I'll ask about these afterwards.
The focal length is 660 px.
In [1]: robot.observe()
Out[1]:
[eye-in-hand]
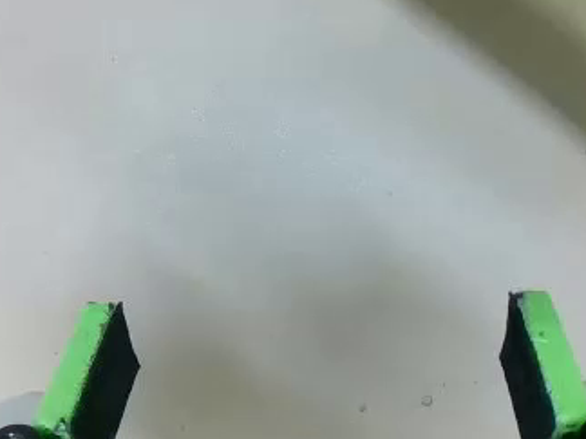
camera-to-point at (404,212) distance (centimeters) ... 24.9
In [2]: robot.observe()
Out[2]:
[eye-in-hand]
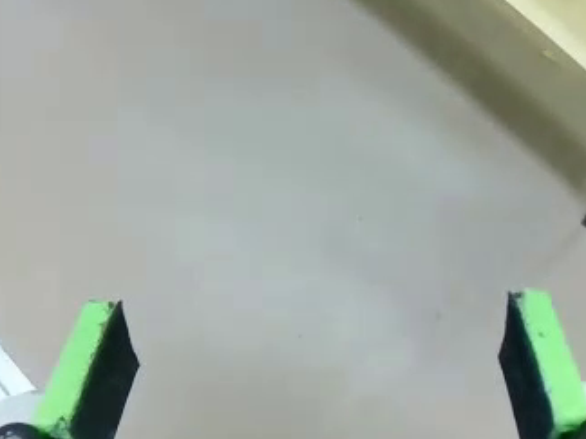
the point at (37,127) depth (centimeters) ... 51.5
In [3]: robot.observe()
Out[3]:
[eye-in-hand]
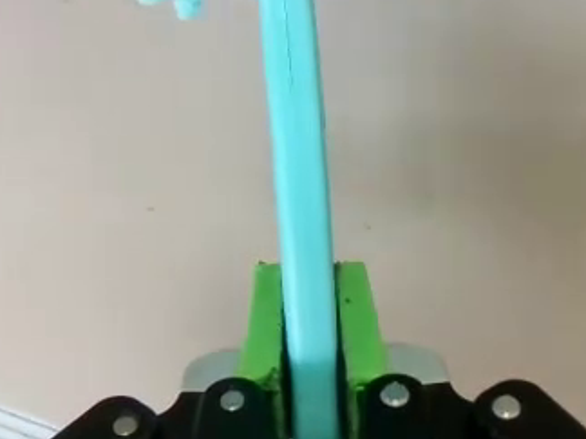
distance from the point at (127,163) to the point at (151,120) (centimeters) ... 2.7
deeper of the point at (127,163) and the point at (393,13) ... point at (127,163)
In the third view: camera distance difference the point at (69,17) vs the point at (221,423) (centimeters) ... 16.6
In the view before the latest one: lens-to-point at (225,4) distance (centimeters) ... 53.7
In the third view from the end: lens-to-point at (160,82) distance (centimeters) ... 23.8
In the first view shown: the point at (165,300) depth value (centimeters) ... 24.2
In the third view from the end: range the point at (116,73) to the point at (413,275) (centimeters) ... 13.8
